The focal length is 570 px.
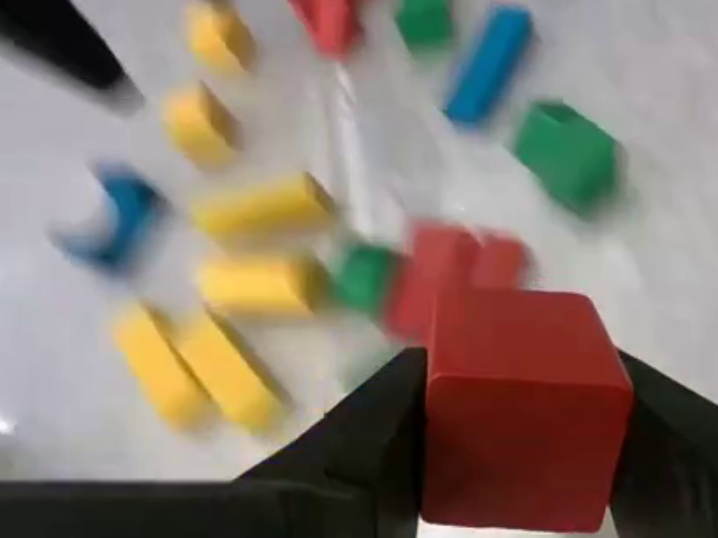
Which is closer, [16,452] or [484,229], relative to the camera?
[484,229]

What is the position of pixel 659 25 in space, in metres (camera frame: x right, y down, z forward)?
(0.167, -0.137, 0.298)

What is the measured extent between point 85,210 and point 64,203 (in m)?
0.03

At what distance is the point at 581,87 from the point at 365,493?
0.979ft

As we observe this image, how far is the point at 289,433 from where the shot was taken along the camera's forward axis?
0.951 feet

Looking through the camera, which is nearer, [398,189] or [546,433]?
[546,433]

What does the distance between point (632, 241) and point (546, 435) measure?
0.672 feet

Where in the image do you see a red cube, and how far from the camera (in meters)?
(523, 405), 0.081 meters

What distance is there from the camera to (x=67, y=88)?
498 millimetres

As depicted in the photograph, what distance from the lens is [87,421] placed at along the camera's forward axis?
1.137 ft

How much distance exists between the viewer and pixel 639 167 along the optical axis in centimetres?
26.9

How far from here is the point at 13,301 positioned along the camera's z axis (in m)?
0.42

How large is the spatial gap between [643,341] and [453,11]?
0.807 feet

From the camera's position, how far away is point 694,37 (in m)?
0.29

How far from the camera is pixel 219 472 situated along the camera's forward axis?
29.8 cm

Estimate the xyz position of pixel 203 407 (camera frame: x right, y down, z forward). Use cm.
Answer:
(-7.9, 7.2, 30.9)

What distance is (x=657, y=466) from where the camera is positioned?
69mm
